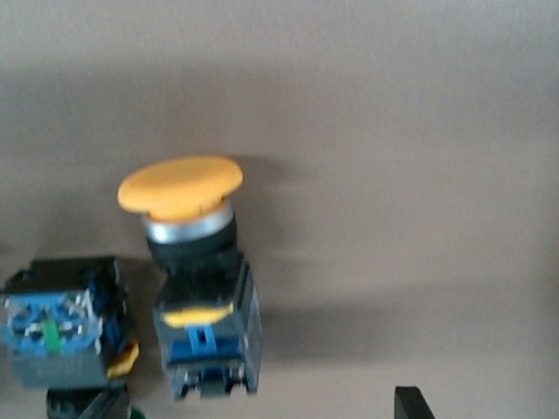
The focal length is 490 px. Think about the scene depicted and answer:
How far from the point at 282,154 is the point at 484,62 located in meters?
0.07

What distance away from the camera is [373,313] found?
19.2 cm

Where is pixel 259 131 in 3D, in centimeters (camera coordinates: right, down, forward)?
(-0.7, -2.7, 16.7)

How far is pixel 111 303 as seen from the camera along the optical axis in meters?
0.18

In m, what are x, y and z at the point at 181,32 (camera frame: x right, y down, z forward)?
(-0.031, -0.056, 0.156)

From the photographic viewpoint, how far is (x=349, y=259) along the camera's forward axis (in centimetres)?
18.4

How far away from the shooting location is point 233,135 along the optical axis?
168 mm

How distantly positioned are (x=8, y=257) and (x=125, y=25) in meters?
0.10

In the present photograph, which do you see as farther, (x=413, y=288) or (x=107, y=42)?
(x=413, y=288)

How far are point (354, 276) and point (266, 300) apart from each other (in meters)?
0.04

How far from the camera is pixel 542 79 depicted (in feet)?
0.52

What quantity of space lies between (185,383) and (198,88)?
100 millimetres

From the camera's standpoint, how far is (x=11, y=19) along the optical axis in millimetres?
155

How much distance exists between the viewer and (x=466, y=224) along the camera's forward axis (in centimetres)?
17.7

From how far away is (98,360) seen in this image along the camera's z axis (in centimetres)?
16.9

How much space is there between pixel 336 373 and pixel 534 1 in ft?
0.51

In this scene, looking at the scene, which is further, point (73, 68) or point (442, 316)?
point (442, 316)

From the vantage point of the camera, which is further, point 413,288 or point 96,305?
point 413,288

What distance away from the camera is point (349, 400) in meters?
0.21

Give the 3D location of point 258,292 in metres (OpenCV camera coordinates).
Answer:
(-0.008, 0.032, 0.191)
